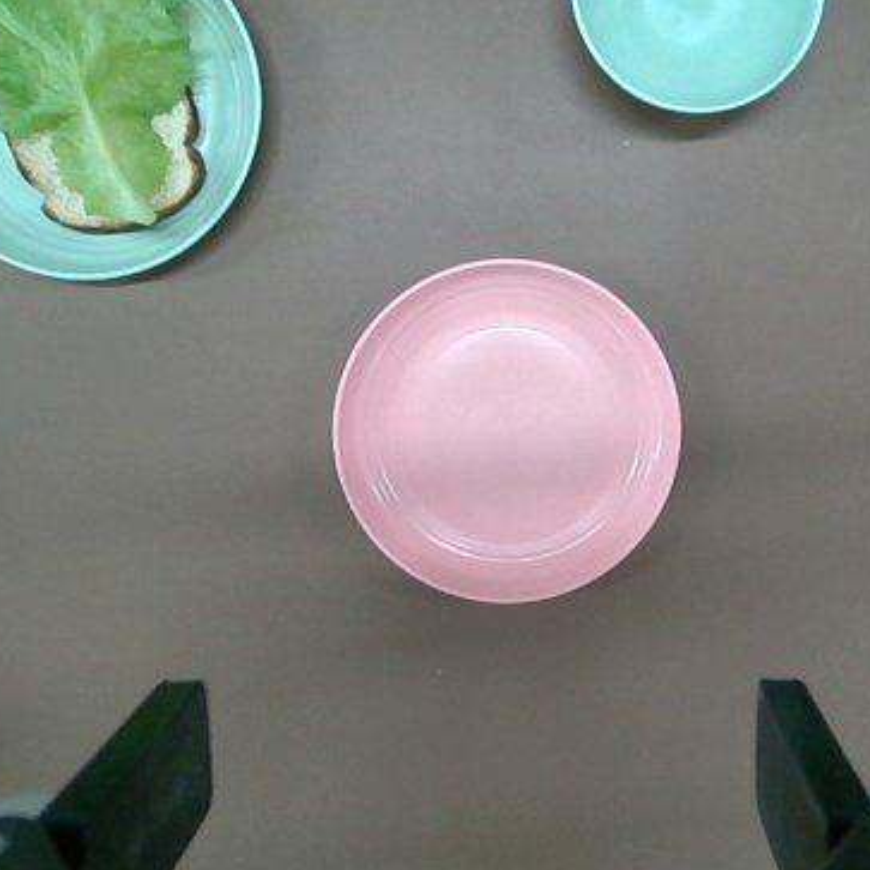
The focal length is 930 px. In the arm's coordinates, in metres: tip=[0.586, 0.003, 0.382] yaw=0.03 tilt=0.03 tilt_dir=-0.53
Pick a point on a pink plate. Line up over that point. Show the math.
Pink plate: at (506, 427)
Where the gripper would land: (511, 389)
Gap right in the image ≈ -0.004 m
Gap up in the image ≈ -0.023 m
Image right, in the arm's axes = (cos(yaw), sin(yaw)) = (cos(0.03), sin(0.03)) = (1.000, 0.030)
Image up, in the arm's axes = (-sin(yaw), cos(yaw)) = (-0.030, 1.000)
Move = gap right × image right + gap up × image up = -0.004 × (1.000, 0.030) + (-0.023) × (-0.030, 1.000) = (-0.003, -0.023) m
Target = tip + move = (0.586, 0.003) + (-0.003, -0.023) = (0.583, -0.020) m
Distance to move = √((-0.003)² + (-0.023)²) = 0.023 m
Lined up before the move (within 0.02 m)? 0.023 ≥ 0.02, so no
